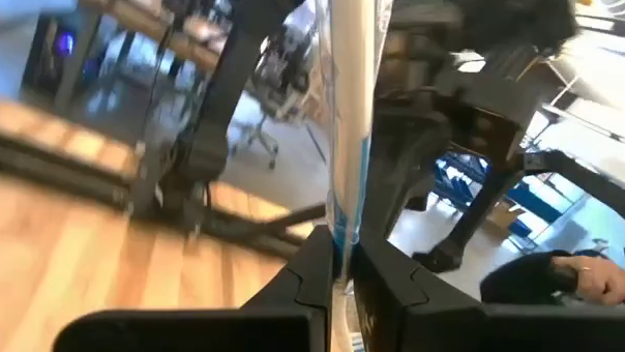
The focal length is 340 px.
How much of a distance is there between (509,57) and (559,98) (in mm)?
5679

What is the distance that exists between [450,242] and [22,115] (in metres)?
0.87

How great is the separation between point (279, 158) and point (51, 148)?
2795mm

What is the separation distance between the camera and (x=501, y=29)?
0.709 feet

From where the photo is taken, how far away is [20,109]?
576 mm

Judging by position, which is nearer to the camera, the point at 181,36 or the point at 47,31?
the point at 181,36

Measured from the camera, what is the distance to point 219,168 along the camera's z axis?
521 millimetres

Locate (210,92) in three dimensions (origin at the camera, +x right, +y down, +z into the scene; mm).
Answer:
(-147, -120, 484)

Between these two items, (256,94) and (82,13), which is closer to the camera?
(82,13)

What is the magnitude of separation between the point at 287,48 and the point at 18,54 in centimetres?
172.8

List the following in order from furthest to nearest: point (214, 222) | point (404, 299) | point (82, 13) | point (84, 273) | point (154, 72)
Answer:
1. point (154, 72)
2. point (82, 13)
3. point (214, 222)
4. point (84, 273)
5. point (404, 299)

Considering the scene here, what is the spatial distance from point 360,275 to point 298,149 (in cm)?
380.1

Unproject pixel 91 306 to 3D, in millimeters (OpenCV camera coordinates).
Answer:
(-256, 152, 383)

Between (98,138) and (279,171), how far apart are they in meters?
2.45

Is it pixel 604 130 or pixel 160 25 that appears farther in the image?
pixel 604 130

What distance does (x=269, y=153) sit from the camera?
3.25 m

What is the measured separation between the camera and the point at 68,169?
51.2 cm

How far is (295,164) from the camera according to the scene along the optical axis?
11.272 ft

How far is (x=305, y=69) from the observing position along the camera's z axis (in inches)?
70.73

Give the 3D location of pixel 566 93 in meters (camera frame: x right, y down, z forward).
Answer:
(3.435, -1.113, 4.499)

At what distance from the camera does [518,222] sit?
4.83m

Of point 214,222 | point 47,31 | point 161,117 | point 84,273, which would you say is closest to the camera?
point 84,273

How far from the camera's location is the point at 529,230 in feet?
15.35
